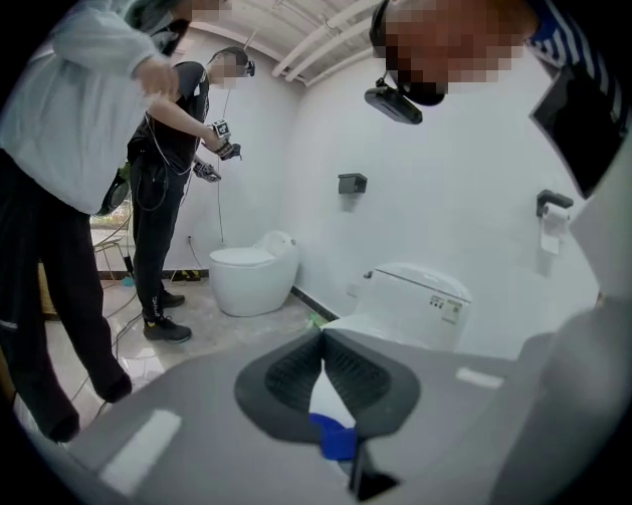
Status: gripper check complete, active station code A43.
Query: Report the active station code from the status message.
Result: The active station code is A43.
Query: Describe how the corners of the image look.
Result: The corners are dark and rounded off, as with a fisheye lens.
Query: How much farther than the point at (402, 313) is the round toilet at (250, 273) from the camera? Tell me briefly.
Result: Close to 43.8 cm.
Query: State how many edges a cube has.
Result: A cube has 12 edges.
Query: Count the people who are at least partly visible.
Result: There are three people at least partly visible.
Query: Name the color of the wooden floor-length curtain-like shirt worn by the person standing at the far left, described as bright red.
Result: It's white, not red.
